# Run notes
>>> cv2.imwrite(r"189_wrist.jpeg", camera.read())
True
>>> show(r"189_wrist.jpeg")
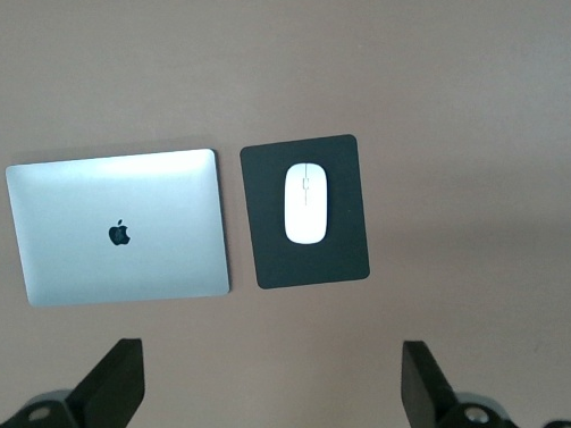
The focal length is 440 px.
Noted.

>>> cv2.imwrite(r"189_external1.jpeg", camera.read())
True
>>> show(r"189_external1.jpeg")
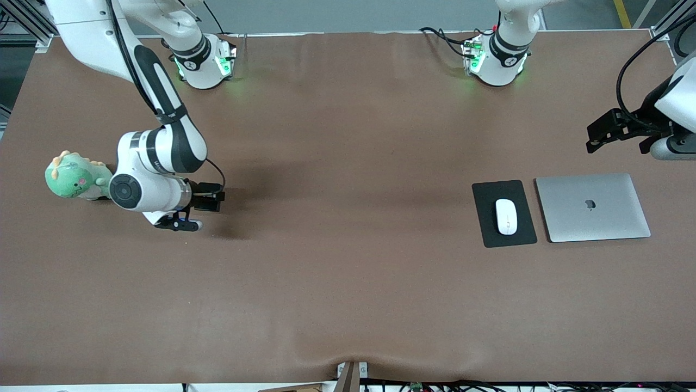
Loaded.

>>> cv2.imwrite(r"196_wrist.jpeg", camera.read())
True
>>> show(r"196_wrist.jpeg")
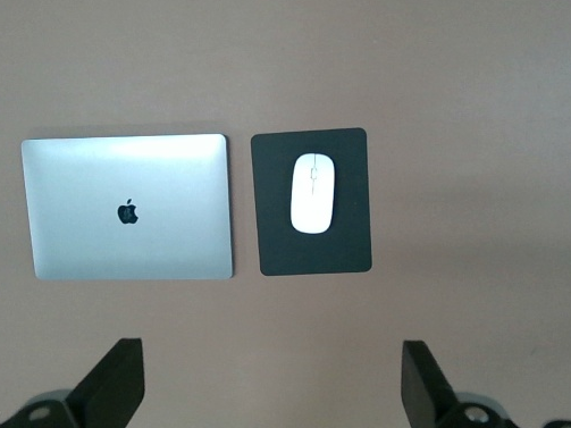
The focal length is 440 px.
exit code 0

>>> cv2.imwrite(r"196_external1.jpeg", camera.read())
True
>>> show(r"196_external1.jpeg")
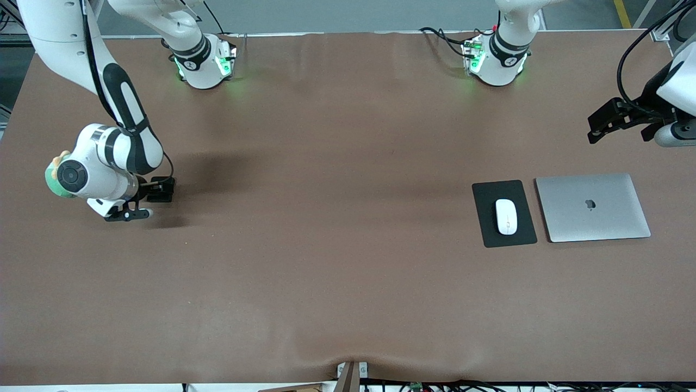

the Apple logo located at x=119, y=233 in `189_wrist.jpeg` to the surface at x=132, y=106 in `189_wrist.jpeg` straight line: 0.183 metres.
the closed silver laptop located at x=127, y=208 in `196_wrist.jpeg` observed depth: 0.653 metres.
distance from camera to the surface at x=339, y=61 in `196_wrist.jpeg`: 0.602 metres.
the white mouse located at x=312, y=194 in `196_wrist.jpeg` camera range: 0.618 metres.
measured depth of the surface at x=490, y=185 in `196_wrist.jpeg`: 0.613 metres.
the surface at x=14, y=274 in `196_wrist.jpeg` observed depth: 0.693 metres.
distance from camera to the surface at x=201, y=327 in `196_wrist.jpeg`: 0.683 metres.
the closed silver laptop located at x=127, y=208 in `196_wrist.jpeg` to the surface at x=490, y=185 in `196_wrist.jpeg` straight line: 0.526 metres.
